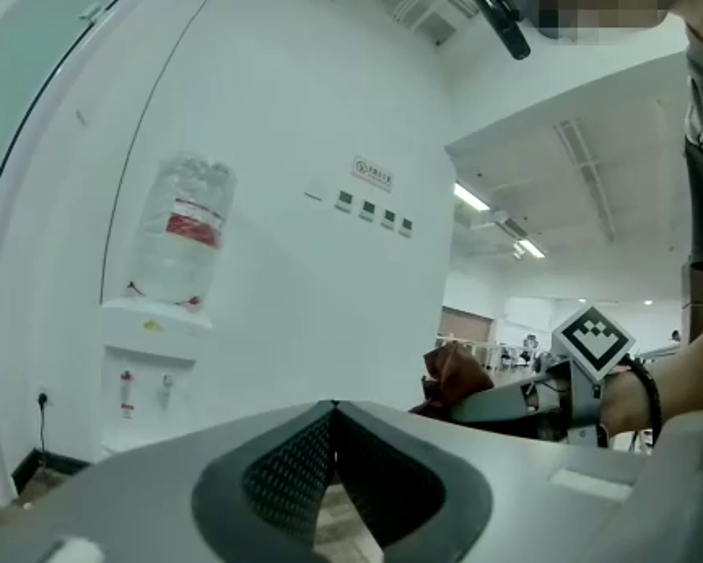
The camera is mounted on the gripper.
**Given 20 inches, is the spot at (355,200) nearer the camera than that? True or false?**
False.

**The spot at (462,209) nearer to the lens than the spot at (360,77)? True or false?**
False.

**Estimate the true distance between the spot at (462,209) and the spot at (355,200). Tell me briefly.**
About 140.0 inches.

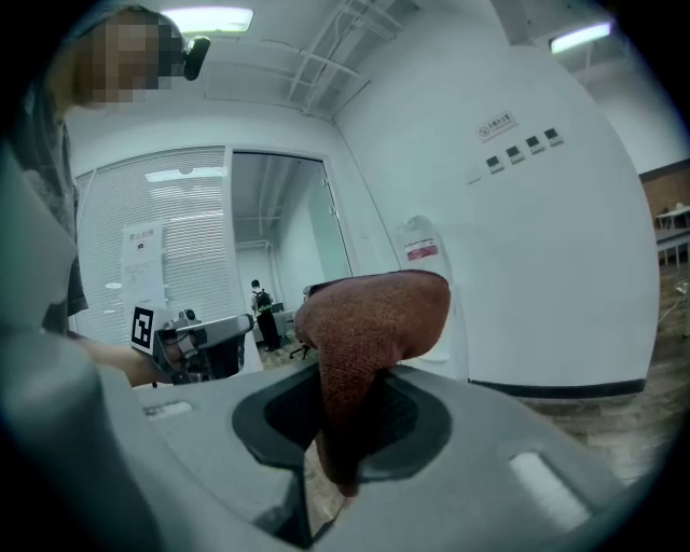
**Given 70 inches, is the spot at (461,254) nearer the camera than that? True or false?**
True.

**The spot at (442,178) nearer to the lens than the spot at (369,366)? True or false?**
False.

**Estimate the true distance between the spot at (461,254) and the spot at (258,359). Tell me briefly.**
About 56.1 inches.

